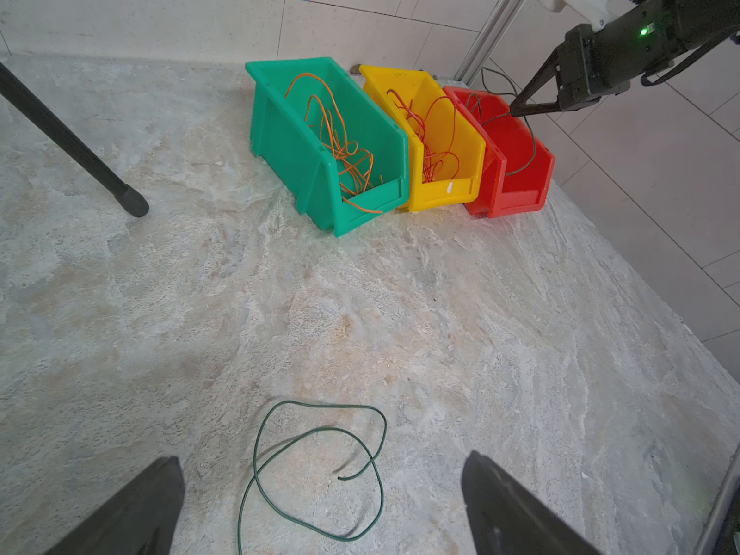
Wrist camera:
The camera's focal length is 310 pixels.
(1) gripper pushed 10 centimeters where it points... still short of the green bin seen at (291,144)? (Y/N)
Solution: Y.
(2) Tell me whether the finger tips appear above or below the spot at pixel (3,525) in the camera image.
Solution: Above.
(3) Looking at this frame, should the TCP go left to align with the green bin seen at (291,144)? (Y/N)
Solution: Y.
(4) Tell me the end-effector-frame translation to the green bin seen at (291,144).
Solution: Left: 3.4 centimeters, up: 7.1 centimeters, forward: 27.5 centimeters.
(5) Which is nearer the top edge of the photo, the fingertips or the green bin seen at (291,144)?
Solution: The green bin seen at (291,144).
